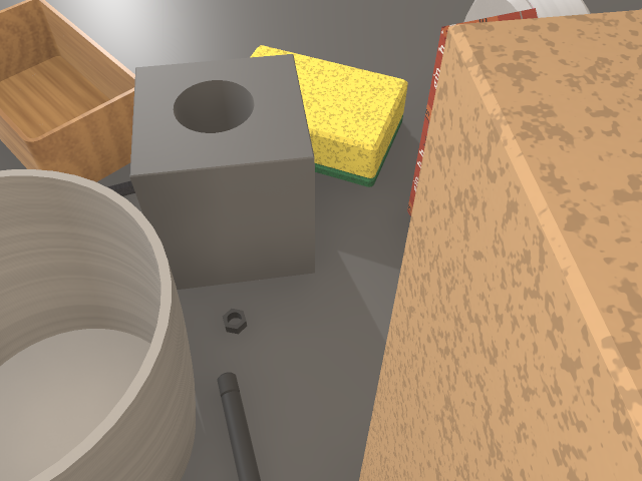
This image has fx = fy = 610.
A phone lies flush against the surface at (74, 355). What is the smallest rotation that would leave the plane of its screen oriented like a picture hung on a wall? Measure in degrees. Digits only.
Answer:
90
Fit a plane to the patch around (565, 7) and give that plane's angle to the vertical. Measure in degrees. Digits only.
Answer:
74
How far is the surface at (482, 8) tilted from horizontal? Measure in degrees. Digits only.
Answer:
90
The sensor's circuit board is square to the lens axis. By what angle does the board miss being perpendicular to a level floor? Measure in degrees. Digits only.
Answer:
53
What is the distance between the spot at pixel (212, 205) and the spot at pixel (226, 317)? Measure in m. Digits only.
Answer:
0.056
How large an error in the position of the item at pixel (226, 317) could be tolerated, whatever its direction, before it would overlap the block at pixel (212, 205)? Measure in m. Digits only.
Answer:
0.017
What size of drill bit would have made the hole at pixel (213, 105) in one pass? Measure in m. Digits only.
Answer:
0.033
